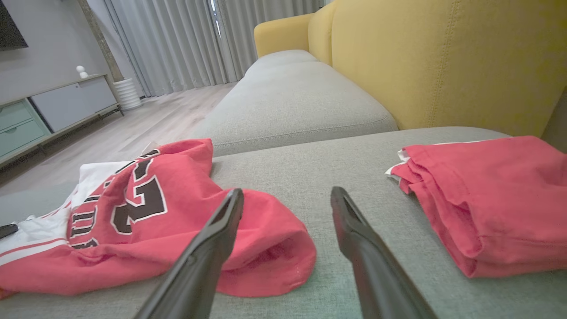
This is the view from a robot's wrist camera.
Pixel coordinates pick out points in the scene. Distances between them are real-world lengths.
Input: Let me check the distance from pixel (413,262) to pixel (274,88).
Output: 72.2 cm
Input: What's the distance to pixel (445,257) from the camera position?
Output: 15.6 cm
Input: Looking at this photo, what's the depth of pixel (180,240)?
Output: 16.8 cm
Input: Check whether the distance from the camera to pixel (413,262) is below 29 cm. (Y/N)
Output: Y
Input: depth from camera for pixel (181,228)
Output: 19.1 cm
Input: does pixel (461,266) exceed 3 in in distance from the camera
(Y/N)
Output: Y
